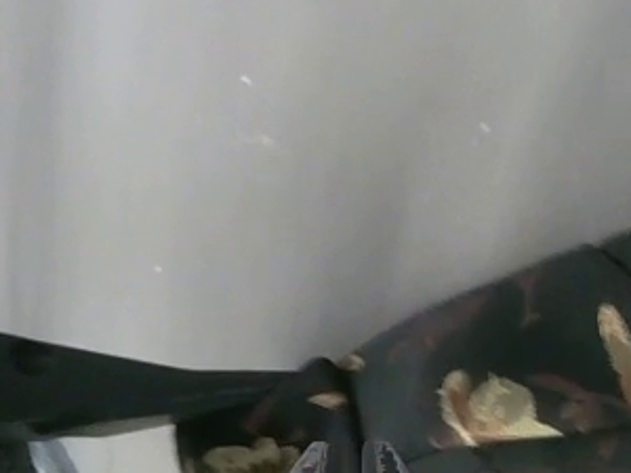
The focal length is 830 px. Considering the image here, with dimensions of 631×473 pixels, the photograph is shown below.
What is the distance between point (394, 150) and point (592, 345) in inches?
2.97

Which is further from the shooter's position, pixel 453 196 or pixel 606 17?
pixel 453 196

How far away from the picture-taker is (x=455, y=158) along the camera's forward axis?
0.581ft

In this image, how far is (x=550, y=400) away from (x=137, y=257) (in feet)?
0.719

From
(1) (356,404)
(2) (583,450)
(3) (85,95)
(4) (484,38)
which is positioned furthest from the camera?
(3) (85,95)

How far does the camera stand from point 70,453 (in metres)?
0.423

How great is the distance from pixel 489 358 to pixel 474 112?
0.168 ft

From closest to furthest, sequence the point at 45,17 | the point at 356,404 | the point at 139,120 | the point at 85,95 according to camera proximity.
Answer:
the point at 356,404 → the point at 139,120 → the point at 85,95 → the point at 45,17

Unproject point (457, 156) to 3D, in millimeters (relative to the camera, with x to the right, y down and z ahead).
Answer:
(30, -17, 177)

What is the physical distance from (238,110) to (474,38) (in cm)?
10.2

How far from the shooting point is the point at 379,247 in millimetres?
200

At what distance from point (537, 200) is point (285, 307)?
0.098 meters

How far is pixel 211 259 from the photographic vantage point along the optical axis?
0.277 metres

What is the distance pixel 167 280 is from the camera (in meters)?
0.308

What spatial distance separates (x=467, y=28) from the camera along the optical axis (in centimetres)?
17.4

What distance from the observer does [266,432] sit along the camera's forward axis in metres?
0.203

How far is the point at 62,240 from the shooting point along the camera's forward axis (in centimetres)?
41.4

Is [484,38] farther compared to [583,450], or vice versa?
[484,38]

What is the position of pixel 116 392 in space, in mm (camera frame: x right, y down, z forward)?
(-43, 34, 181)

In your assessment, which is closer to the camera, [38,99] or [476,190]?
[476,190]

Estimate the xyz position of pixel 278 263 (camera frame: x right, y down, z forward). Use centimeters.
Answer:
(-1.0, 0.8, 24.0)

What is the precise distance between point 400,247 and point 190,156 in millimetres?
115

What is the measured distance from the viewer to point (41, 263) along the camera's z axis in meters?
0.446
